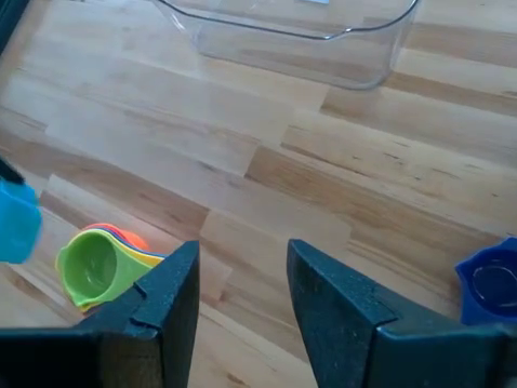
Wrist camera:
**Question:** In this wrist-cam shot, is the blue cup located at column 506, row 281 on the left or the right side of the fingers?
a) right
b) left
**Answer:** a

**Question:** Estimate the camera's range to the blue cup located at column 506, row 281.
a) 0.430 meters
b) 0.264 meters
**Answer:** b

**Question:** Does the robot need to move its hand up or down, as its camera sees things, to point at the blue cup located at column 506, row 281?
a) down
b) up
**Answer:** a

